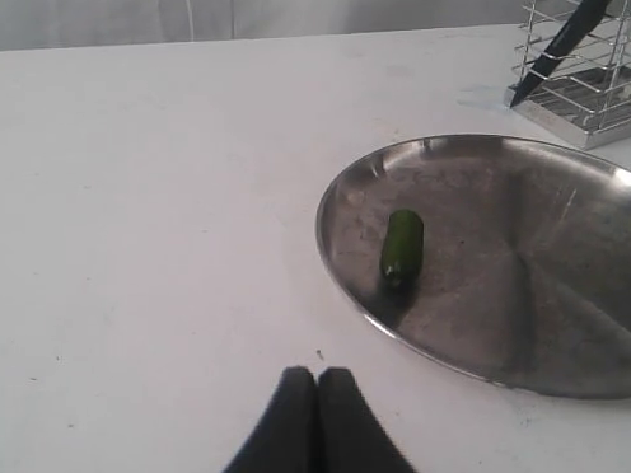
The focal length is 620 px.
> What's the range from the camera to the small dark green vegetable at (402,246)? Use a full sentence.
The camera is separated from the small dark green vegetable at (402,246) by 36.5 centimeters.
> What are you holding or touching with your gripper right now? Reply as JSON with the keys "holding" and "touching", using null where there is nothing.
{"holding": null, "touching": null}
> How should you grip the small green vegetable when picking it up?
Close your fingers gently across its narrow middle so it doesn't get crushed or roll away.
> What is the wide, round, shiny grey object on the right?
A metal plate
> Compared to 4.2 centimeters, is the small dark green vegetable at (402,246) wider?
No.
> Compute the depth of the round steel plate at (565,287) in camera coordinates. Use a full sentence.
From the lens, the round steel plate at (565,287) is about 37.0 centimeters away.
